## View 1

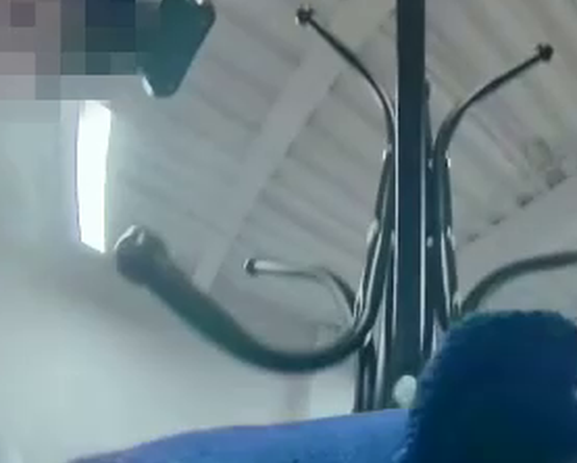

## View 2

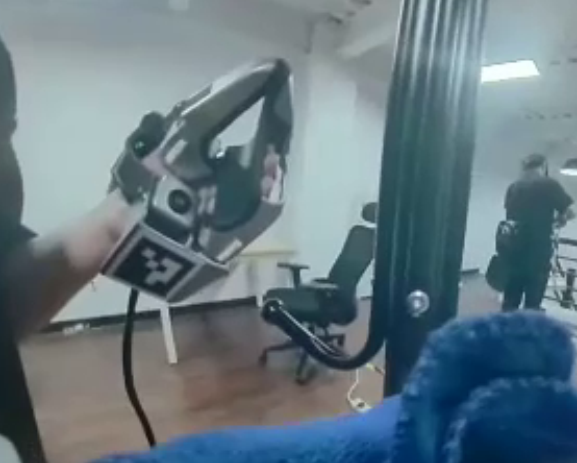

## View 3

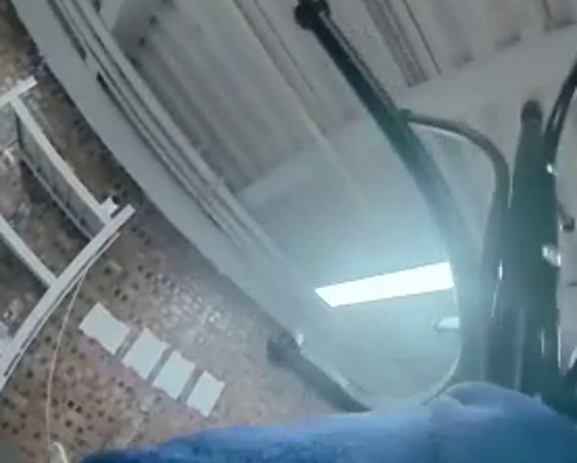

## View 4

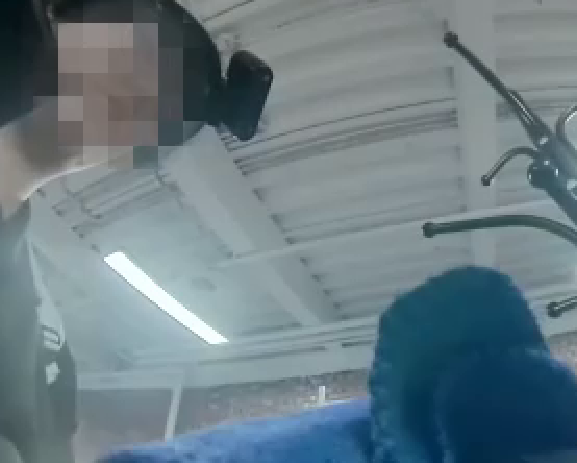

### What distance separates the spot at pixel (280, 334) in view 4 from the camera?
3.06 m

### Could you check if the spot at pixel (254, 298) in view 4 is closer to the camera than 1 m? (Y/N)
N

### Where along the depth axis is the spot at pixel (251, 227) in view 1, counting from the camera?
2.70 m

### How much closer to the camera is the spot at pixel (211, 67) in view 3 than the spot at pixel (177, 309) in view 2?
1.03 m

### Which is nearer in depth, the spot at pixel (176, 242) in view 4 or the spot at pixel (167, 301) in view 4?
the spot at pixel (167, 301) in view 4

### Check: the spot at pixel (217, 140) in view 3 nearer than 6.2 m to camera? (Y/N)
Y

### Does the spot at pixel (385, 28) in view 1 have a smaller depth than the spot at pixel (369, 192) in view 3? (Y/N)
Y

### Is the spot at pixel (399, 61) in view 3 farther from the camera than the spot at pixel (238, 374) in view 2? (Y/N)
N

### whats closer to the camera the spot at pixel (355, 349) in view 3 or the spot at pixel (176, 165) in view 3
the spot at pixel (176, 165) in view 3

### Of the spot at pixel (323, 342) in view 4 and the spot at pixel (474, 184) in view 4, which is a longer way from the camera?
the spot at pixel (323, 342) in view 4

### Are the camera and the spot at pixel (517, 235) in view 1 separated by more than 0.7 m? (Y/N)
Y

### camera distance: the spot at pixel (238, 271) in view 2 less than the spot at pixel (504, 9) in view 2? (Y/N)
N

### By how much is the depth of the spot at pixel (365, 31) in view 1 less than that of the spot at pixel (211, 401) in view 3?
1.31 m

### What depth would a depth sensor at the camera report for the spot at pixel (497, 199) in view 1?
1.78 m

